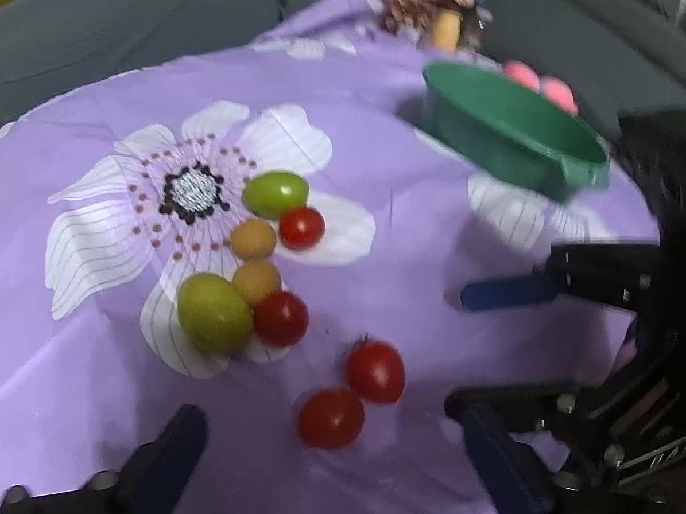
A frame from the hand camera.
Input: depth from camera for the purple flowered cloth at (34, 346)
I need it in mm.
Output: approximately 139 mm
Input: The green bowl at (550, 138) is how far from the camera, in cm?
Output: approximately 33.2 cm
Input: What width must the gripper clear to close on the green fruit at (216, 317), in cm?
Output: approximately 3.2 cm
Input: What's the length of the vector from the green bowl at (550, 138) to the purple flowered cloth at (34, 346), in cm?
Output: approximately 51.5 cm
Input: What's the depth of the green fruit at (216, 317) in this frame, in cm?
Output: approximately 15.4 cm
